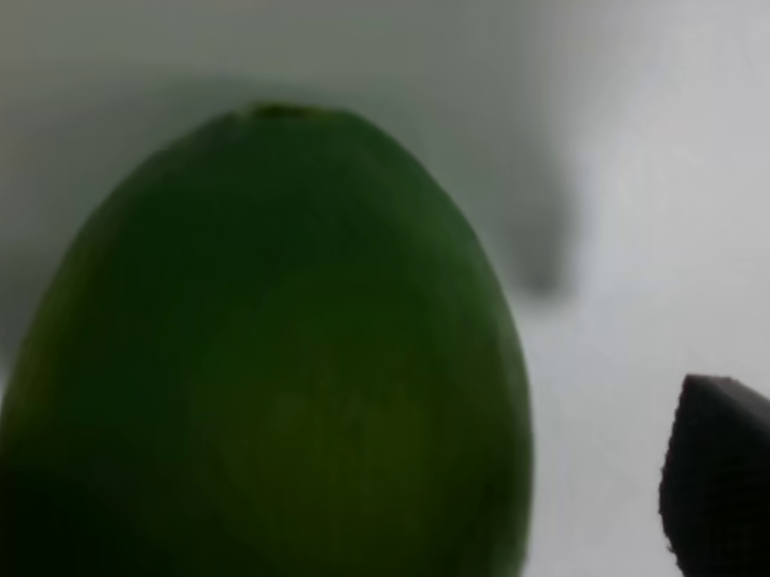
Prompt: Compute the left/right, up/down and forward/back components of the move to the lime near (260, 367), in the hand frame.
Response: left 0.6 cm / up 2.2 cm / back 1.6 cm

